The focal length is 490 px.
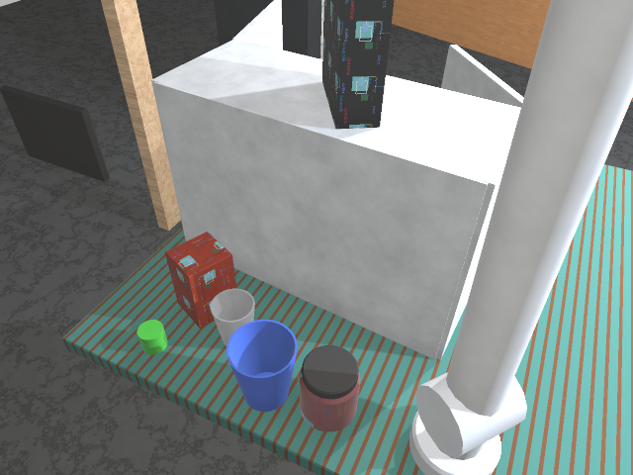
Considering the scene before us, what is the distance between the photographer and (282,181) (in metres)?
0.698

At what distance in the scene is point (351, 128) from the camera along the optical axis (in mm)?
623

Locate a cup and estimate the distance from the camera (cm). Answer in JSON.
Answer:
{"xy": [262, 358], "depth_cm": 71.0}

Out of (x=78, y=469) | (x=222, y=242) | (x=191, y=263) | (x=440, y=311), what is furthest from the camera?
(x=78, y=469)

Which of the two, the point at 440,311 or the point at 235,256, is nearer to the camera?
the point at 440,311

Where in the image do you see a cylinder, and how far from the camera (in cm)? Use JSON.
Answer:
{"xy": [152, 336], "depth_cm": 73.0}

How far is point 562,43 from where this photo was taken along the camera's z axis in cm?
30.1

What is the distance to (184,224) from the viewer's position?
2.930 feet

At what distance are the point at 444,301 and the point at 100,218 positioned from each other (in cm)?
202.7

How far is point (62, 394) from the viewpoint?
1618mm

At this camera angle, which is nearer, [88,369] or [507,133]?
[507,133]

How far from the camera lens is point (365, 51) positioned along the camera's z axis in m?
0.560

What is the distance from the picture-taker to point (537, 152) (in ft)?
1.125

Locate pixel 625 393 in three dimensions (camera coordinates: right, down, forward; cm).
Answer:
(44.9, 22.6, 71.4)

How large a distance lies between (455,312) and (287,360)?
243 millimetres

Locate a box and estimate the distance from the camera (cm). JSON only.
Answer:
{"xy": [200, 275], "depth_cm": 72.3}

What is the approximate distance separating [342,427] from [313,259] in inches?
9.75

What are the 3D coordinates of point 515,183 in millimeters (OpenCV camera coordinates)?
(150, -40, 369)

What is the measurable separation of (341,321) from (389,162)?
318mm

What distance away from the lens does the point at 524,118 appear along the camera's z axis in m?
0.345
